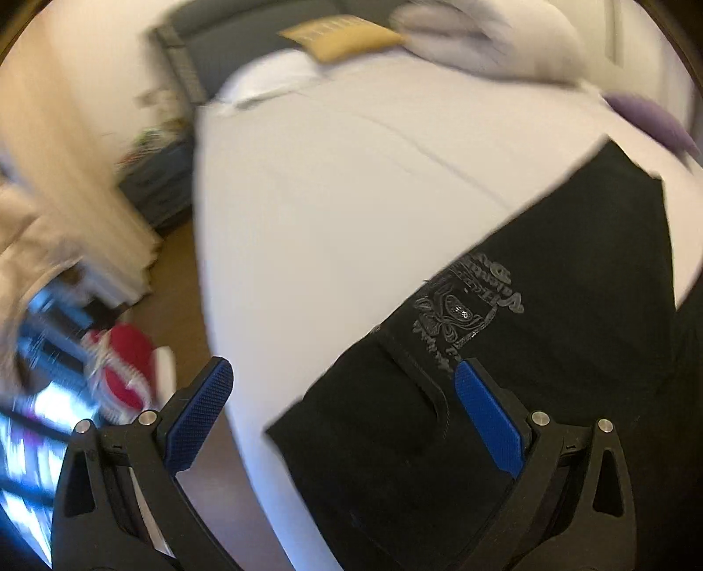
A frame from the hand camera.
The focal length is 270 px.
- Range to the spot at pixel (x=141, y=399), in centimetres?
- 80.6 centimetres
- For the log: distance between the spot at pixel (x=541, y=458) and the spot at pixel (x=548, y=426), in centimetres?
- 1.7 centimetres
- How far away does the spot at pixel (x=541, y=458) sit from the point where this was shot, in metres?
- 0.046 metres
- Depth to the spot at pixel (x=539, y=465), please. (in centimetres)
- 4.4 centimetres
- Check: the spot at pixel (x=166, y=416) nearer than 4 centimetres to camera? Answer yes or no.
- no
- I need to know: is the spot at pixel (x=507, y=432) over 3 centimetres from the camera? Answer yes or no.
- yes
